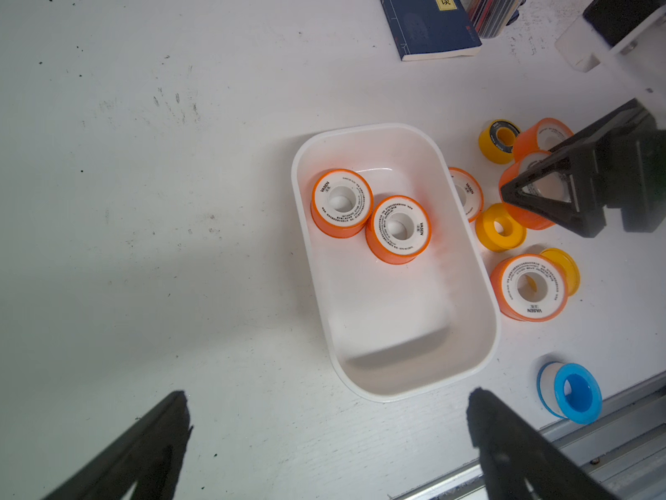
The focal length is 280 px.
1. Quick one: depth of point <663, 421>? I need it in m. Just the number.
0.313
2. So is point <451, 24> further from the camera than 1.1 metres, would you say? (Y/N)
N
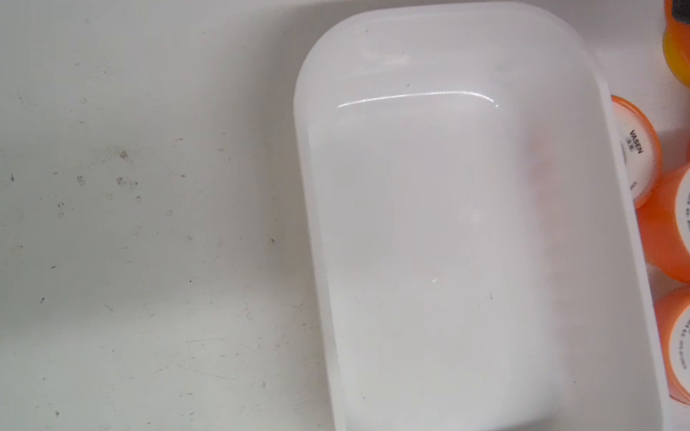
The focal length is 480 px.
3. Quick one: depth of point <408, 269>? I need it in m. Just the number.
0.290
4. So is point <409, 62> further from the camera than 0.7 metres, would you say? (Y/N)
N
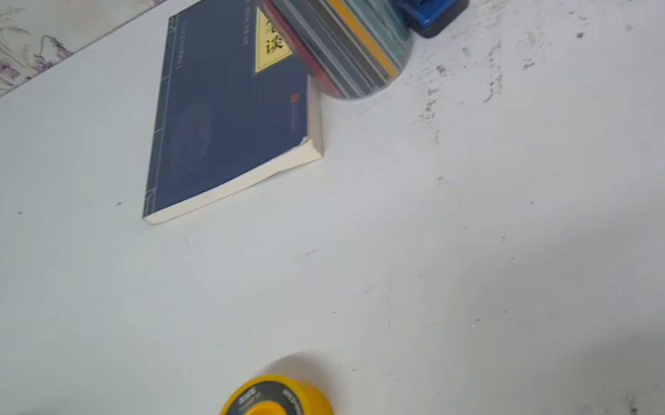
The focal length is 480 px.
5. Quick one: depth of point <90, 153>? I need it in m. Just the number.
0.449
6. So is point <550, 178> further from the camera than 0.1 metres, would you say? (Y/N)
Y
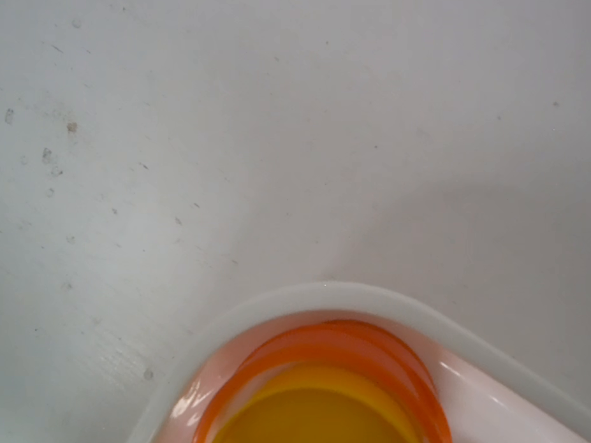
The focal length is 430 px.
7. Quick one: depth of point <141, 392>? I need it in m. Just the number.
0.168
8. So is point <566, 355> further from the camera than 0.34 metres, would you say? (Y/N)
N
